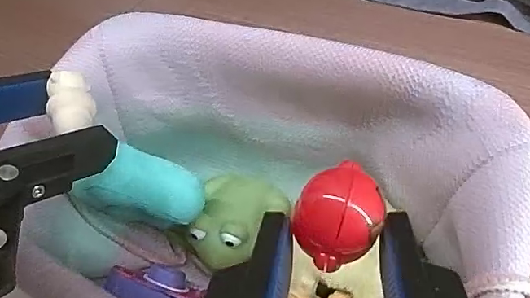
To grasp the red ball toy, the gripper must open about 2.3cm.
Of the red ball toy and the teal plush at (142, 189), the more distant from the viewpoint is the teal plush.
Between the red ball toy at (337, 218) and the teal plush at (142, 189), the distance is 12.5cm.
